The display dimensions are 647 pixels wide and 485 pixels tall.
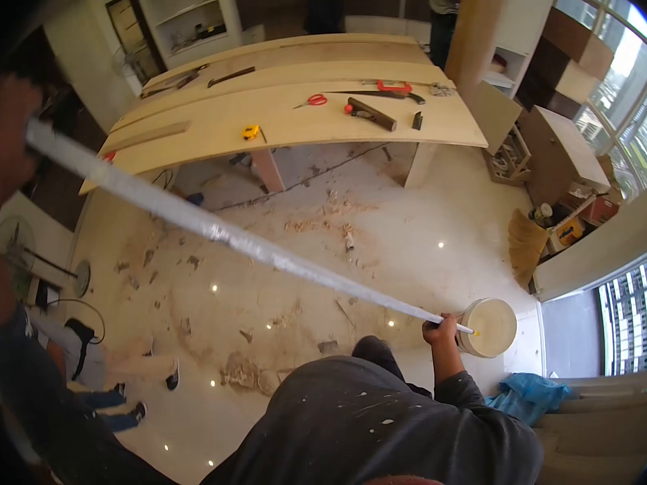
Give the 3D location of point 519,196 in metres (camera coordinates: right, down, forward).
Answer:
(1.580, -0.386, 1.524)

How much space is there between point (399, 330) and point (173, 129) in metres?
1.675

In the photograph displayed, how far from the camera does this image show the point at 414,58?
116.2 centimetres

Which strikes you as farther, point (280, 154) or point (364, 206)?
point (280, 154)

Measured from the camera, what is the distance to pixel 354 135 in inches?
35.59

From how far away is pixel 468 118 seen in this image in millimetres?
908

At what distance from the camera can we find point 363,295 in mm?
349

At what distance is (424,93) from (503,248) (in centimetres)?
119.1

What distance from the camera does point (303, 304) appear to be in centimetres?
141.9

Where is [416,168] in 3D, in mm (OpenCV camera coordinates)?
(592, -477, 1470)

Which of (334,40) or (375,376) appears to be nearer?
(375,376)

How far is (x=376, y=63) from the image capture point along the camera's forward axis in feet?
3.739

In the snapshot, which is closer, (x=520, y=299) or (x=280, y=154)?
(x=520, y=299)

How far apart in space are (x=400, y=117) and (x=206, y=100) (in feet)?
3.346

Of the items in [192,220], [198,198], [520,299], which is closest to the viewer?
[192,220]

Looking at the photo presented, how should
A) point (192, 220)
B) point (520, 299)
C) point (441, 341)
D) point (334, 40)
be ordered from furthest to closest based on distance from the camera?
1. point (334, 40)
2. point (520, 299)
3. point (441, 341)
4. point (192, 220)

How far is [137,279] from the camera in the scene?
4.897ft

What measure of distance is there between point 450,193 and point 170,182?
2.288 metres

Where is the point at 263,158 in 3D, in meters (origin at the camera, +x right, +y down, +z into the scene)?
(-0.371, -0.508, 1.420)

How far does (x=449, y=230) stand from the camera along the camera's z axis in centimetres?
150.7

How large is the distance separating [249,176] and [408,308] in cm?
165.5

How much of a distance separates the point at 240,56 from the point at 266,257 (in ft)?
5.865

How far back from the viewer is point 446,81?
3.285ft
